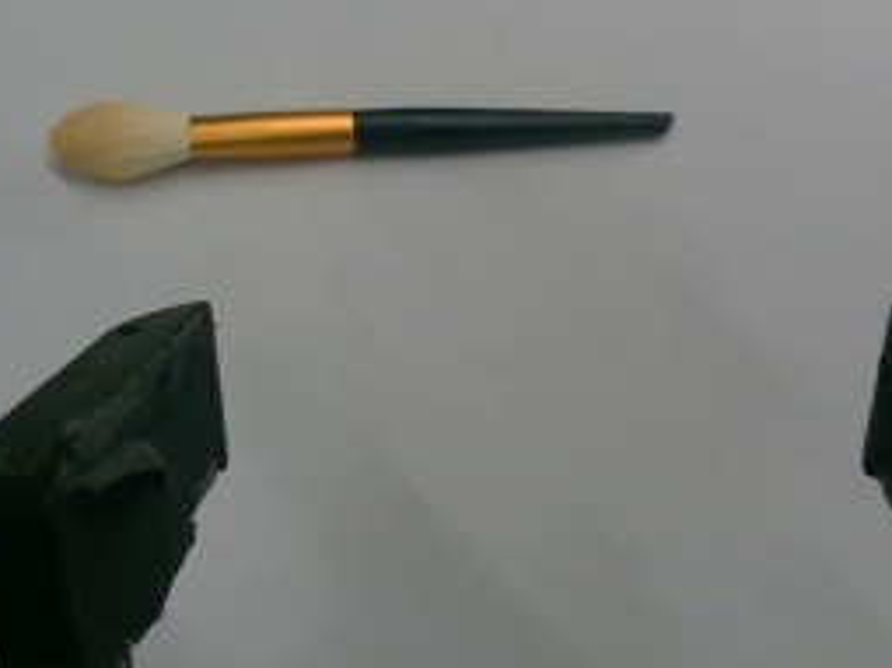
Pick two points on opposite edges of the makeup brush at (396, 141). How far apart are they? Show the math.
Real size ≈ 16.1 cm
Edges: (50, 141), (606, 141)
Apparent size = 606 - 50 = 556 px
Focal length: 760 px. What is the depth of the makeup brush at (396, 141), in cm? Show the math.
Depth = focal length × real size / apparent size = 760 × 16.1 / 556 = 22.0 cm
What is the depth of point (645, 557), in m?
0.177
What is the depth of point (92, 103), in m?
0.209
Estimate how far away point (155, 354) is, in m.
0.079
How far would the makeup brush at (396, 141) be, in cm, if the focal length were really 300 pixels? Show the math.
Depth = focal length × real size / apparent size = 300 × 16.1 / 556 = 8.7 cm
